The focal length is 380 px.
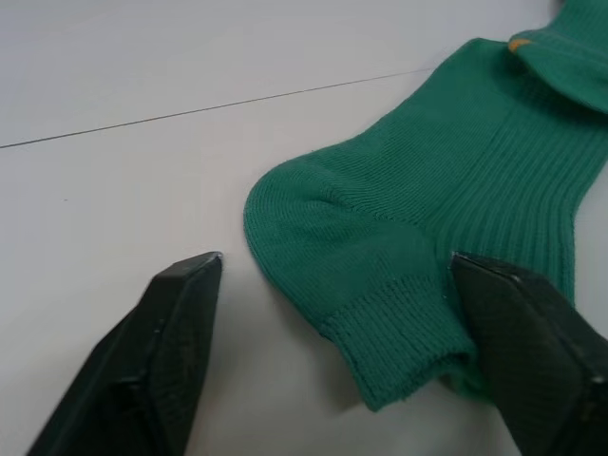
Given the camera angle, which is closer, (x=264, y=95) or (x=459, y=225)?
(x=459, y=225)

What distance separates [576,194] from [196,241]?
124 millimetres

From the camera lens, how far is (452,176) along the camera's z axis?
12.1 cm

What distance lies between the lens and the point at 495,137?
0.132 meters

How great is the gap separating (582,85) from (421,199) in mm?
82

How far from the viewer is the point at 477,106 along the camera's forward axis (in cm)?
13.8

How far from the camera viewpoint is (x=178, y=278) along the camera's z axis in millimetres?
73

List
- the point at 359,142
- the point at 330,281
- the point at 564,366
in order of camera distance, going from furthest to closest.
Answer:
1. the point at 359,142
2. the point at 330,281
3. the point at 564,366

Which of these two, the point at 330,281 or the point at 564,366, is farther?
the point at 330,281

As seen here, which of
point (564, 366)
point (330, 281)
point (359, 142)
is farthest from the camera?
point (359, 142)

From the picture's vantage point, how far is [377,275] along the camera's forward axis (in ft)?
0.277

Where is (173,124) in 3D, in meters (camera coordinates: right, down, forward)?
(-0.049, -0.038, 0.141)

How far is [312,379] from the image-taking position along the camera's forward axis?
92 millimetres

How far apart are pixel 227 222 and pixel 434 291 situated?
0.064 m

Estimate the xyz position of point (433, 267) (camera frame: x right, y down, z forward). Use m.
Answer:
(0.033, 0.010, 0.096)

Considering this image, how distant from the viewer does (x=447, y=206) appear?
0.373 feet

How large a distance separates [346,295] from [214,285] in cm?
3.5

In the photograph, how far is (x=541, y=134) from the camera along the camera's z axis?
0.131 meters

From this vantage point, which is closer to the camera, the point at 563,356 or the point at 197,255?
the point at 563,356

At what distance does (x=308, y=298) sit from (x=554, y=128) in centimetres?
11.3

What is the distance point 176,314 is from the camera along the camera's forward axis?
0.066 meters

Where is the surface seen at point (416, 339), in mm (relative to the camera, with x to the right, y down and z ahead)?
(22, 22, 73)
